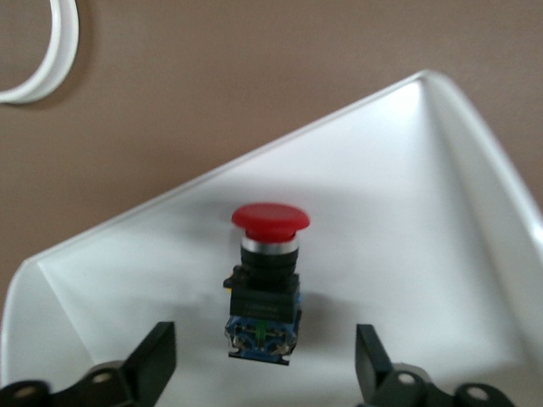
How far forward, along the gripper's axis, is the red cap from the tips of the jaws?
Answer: around 0.8 in
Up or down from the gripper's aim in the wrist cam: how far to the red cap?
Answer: up: 2.0 in
